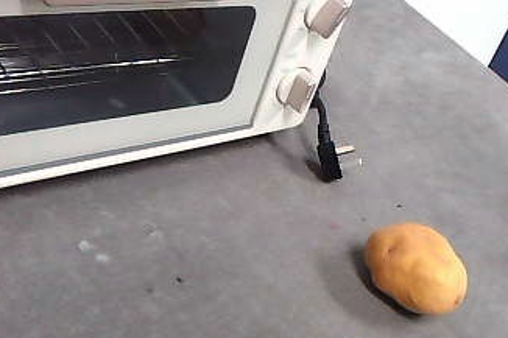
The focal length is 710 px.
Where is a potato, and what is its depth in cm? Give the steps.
Location: (415, 264)
Opposite edges: (373, 234), (462, 300)
Span in the image = √((462 − 373)² + (300 − 234)²) = 111 px
True span ≈ 8.8 cm
Distance = focal length × true span / span in the image = 710 × 8.8 / 111 = 56.3 cm
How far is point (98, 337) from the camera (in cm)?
45.9
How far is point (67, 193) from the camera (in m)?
0.540
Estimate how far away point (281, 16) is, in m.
0.547
